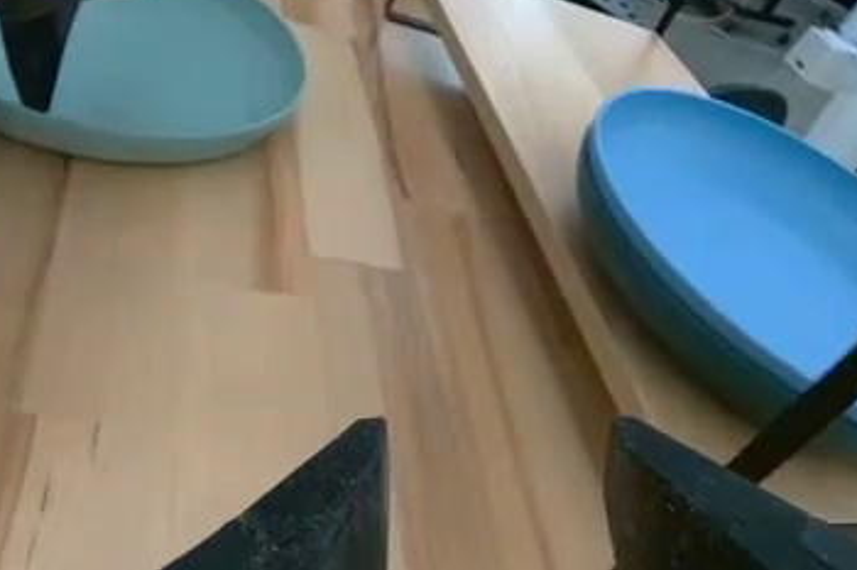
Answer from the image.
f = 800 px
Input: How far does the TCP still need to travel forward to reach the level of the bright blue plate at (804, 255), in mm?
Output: 256 mm
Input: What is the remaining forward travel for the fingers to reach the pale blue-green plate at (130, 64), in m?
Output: 0.29 m
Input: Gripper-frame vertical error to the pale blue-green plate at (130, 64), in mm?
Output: up: 34 mm
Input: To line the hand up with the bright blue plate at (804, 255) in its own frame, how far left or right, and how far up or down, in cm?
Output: right: 16 cm, down: 5 cm
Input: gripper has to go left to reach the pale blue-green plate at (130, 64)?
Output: yes
